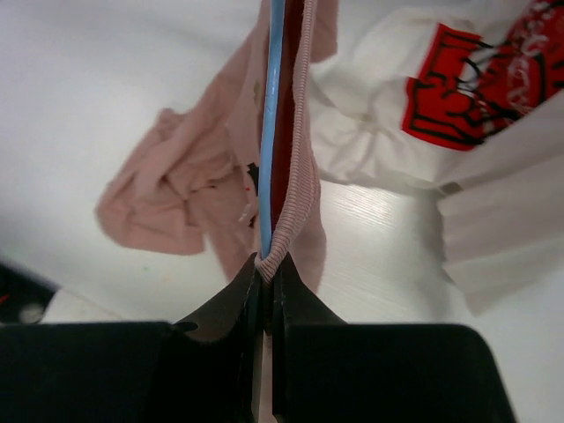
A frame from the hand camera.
<question>At what distance from the camera does the spot at pixel (x=385, y=46) appear, in centimeters? Leave out the unit.</question>
<answer>50.3</answer>
<question>Estimate the camera's range to the spot at pixel (x=168, y=218). Measure in centimeters. Leave out the unit.</question>
<answer>50.0</answer>
<question>Find the distance between the spot at pixel (x=471, y=139) and the camera. Measure in centimeters. Leave out the unit.</question>
<answer>43.1</answer>
